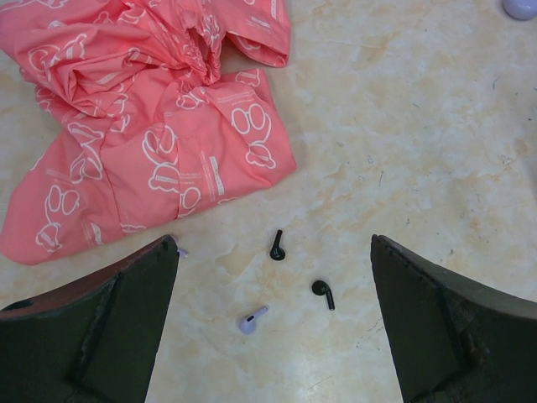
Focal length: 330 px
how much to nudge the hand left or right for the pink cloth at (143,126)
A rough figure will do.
Left: 12 centimeters.
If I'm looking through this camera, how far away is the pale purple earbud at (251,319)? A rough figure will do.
32 centimeters.
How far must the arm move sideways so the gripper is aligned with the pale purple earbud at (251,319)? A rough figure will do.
Left: 2 centimeters.
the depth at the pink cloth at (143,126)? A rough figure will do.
31 centimeters.
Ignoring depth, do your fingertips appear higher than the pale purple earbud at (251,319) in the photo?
Yes.
